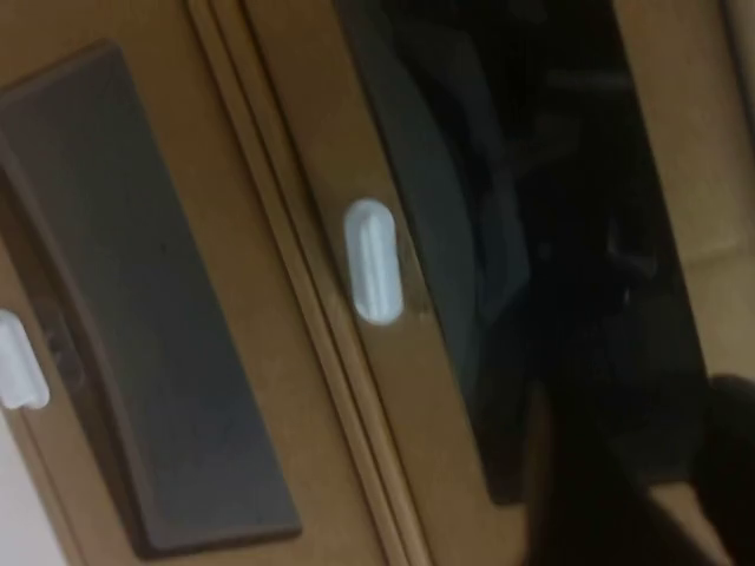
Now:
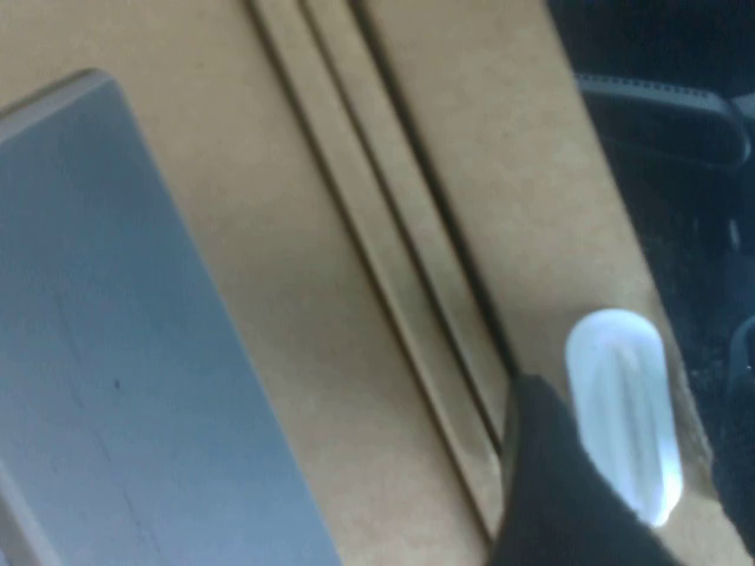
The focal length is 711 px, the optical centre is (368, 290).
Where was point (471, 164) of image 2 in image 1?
[300, 122]
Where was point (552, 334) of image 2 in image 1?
[338, 218]
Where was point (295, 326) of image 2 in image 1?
[210, 201]
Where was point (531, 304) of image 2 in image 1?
[328, 201]
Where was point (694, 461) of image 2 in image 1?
[405, 293]
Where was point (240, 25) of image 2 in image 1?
[186, 37]
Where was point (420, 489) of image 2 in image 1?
[270, 295]
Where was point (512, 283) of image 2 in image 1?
[319, 189]
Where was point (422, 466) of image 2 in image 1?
[272, 282]
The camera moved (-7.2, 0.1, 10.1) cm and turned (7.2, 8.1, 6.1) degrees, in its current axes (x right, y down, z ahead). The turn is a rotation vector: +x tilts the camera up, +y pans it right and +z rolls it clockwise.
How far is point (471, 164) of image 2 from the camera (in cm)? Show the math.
In image 1: (300, 122)
Lens distortion: small
With the camera's turn undone = (300, 122) rotated by (-7.2, -8.1, -6.1) degrees = (186, 225)
Disparity in x = 186 - 471 = -285 px
Pixels from centre = 186 - 368 = -182 px
Depth = (focal length * move right - pixels from centre * move ahead) / disparity = (711 * (-7.2) - (-182) * 10.1) / (-285) = (-5119.2 - (-1838.2)) / (-285) = -3281 / (-285) = 11.5 cm
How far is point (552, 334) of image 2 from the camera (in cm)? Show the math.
In image 1: (338, 218)
Lens distortion: small
With the camera's turn undone = (338, 218) rotated by (-7.2, -8.1, -6.1) degrees = (234, 316)
Disparity in x = 234 - 552 = -318 px
Pixels from centre = 234 - 368 = -134 px
Depth = (focal length * move right - pixels from centre * move ahead) / disparity = (711 * (-7.2) - (-134) * 10.1) / (-318) = (-5119.2 - (-1353.4)) / (-318) = -3765.8 / (-318) = 11.8 cm
